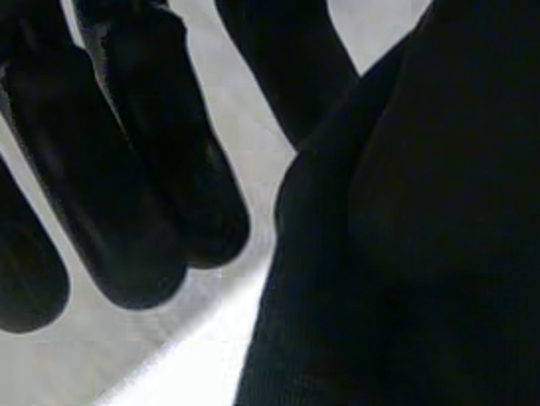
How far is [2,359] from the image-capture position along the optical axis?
616 mm

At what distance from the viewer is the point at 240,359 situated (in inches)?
22.10

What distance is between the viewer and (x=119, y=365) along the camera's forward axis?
0.662m

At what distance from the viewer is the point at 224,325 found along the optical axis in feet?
2.117

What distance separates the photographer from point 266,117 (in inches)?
29.17

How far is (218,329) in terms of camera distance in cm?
64.5
